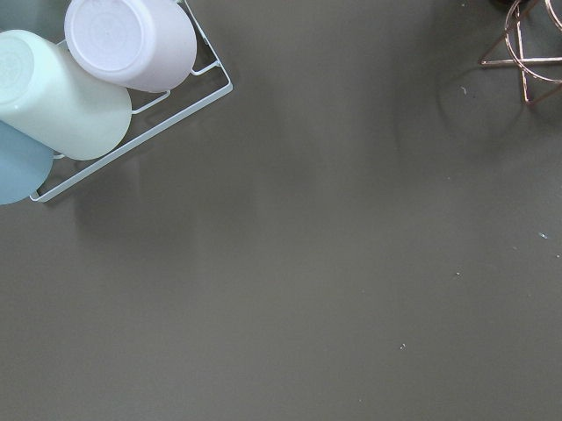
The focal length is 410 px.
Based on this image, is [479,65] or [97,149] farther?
[479,65]

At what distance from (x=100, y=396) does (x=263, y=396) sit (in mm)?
159

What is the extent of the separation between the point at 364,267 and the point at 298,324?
8.4 centimetres

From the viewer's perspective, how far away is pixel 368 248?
0.390 meters

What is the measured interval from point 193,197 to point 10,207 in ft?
0.621

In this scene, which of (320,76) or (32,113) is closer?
(32,113)

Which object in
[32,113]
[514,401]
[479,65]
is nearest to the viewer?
[32,113]

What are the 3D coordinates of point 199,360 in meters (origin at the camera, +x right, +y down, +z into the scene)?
(-0.078, 0.141, 0.392)

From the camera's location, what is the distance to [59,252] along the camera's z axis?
40.8 cm

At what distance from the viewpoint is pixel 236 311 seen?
39.4cm

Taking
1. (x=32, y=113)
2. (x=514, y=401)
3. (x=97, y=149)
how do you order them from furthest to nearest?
(x=514, y=401), (x=97, y=149), (x=32, y=113)

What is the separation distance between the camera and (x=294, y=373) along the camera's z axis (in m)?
0.386

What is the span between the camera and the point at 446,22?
40.3cm

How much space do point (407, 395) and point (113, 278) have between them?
302mm

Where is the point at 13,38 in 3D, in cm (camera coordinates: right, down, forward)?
(-16.5, -10.8, 25.0)

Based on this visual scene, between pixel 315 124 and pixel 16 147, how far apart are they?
254 mm

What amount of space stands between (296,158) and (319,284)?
12.5cm

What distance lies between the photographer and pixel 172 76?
309 millimetres

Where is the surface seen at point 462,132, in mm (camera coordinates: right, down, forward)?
(175, -78, 394)

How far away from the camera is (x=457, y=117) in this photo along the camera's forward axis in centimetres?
39.6

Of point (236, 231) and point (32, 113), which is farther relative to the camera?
point (236, 231)

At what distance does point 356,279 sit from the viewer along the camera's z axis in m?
0.389

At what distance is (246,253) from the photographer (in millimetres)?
397
